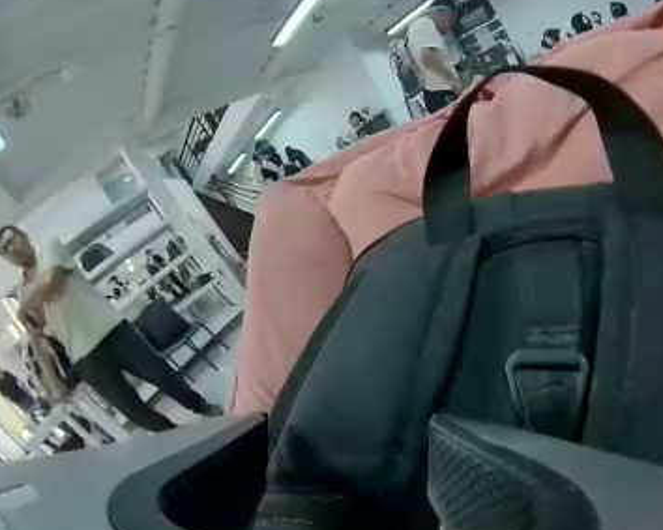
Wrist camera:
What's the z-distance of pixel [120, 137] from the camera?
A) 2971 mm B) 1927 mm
A
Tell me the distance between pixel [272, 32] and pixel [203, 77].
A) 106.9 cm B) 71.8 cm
A
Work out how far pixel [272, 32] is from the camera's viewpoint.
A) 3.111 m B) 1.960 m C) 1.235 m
A
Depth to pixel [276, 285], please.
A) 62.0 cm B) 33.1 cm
B
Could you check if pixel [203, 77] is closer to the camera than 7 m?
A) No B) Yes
B
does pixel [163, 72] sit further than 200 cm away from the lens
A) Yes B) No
A
